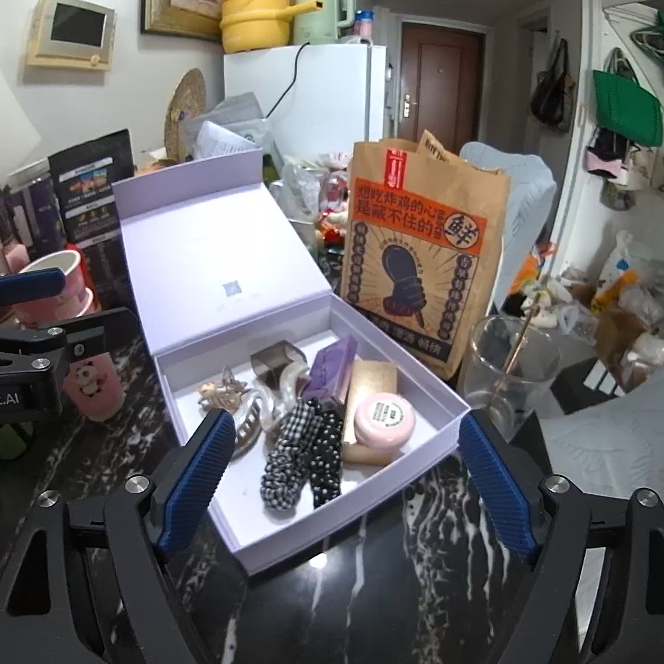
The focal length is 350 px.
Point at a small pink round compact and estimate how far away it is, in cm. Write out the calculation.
Pixel: (383, 416)
Opposite edges: (354, 419), (415, 423)
Apparent size = √((415 − 354)² + (423 − 419)²) = 61 px
Actual size ≈ 4.8 cm
Depth = focal length × actual size / apparent size = 350 × 4.8 / 61 = 27.5 cm
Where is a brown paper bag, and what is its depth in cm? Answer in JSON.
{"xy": [424, 213], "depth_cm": 30.7}
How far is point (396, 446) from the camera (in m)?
0.256
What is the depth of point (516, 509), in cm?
6.9
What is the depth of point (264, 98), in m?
0.887
